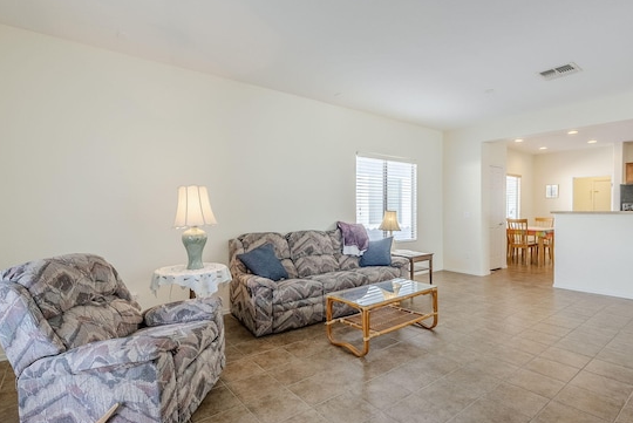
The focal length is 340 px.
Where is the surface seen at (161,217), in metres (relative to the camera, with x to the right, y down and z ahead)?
(-1.62, 0.07, 3.68)

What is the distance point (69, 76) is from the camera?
3243 mm

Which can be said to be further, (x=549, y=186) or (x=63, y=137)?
(x=549, y=186)

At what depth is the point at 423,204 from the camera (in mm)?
6276

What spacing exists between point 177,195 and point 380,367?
8.86 feet

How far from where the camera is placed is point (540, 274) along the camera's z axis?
19.9 ft

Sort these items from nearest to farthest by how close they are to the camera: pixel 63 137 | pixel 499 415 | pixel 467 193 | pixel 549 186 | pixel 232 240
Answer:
pixel 499 415 < pixel 63 137 < pixel 232 240 < pixel 467 193 < pixel 549 186

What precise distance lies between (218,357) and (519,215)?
29.9 feet

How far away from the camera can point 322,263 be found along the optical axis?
4.36 meters

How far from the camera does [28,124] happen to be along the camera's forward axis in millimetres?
3083

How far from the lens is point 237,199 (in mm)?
4178

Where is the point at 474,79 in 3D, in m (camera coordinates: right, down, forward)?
(1.84, -1.53, 3.91)

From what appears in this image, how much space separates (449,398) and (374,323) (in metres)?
1.08

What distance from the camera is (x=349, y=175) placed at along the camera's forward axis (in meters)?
5.24

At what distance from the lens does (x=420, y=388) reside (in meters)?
2.31

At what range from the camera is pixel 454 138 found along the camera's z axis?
6.46 metres

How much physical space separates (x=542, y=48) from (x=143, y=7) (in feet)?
11.3

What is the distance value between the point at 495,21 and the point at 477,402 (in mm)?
2838

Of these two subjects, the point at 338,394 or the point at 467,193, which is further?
the point at 467,193

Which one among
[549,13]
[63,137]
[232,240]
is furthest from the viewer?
[232,240]

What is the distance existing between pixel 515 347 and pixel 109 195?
13.2 feet

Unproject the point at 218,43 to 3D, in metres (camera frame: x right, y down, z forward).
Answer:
(-0.88, -1.52, 3.20)

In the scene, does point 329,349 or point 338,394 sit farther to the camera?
point 329,349
